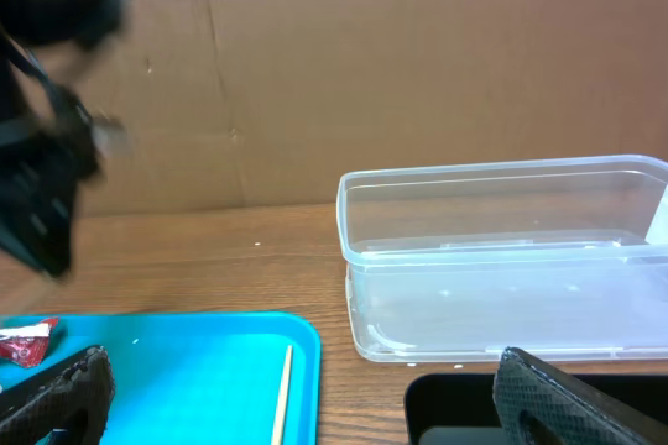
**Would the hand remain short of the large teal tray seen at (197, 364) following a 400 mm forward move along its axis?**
no

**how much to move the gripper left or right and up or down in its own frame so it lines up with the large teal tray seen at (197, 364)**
left by 9.3 cm; down by 18.9 cm

